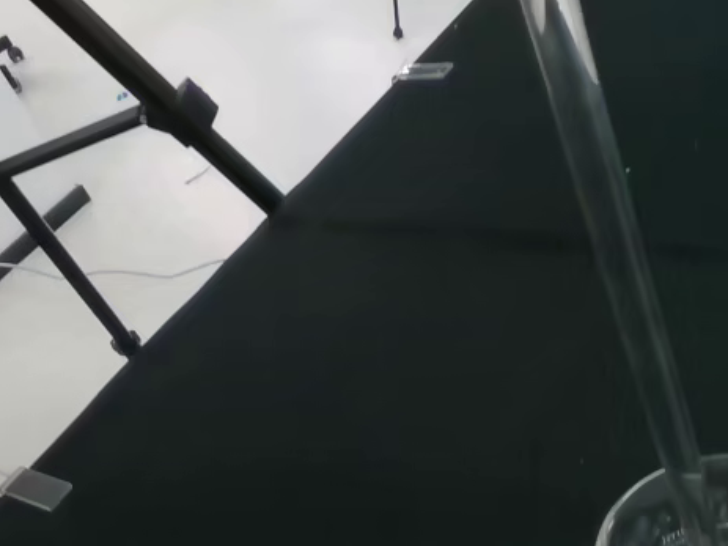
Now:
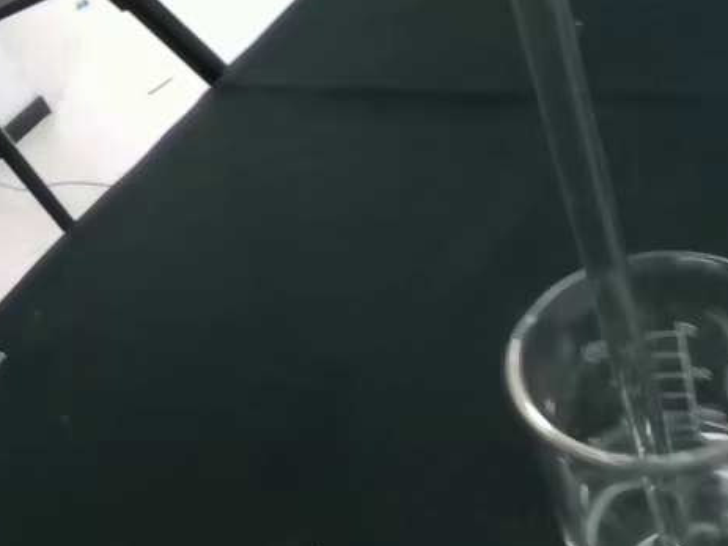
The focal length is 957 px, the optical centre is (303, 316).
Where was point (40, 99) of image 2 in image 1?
[80, 188]
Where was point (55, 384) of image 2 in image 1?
[123, 518]
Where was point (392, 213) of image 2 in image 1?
[450, 355]
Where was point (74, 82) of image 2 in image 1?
[113, 173]
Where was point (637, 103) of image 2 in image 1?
[687, 254]
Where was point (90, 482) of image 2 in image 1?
out of view
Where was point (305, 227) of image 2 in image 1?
[365, 365]
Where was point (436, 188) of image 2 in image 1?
[492, 331]
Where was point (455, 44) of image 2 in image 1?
[505, 185]
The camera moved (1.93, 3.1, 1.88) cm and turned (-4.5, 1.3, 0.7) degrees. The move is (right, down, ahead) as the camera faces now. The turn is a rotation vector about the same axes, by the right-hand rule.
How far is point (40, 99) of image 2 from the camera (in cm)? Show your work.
Same point in image 1: (80, 188)
Lens distortion: small
With the camera's turn undone = (80, 188) rotated by (4.5, -1.3, -0.7) degrees = (52, 113)
Shift in y = 113 - 99 = 14 px
Pixels from centre = 113 - 316 = -203 px
Depth = (focal length × move down - pixels from centre × move ahead) / shift = (957 × 3.1 - (-203) × 1.88) / 14 = (2966.7 - (-381.64)) / 14 = 3348.34 / 14 = 239.2 cm
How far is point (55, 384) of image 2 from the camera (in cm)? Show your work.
Same point in image 1: (123, 518)
Lens distortion: small
With the camera's turn undone = (123, 518) rotated by (4.5, -1.3, -0.7) degrees = (105, 444)
Shift in y = 444 - 384 = 60 px
Pixels from centre = 444 - 316 = 128 px
Depth = (focal length × move down - pixels from centre × move ahead) / shift = (957 × 3.1 - 128 × 1.88) / 60 = (2966.7 - 240.64) / 60 = 2726.06 / 60 = 45.4 cm
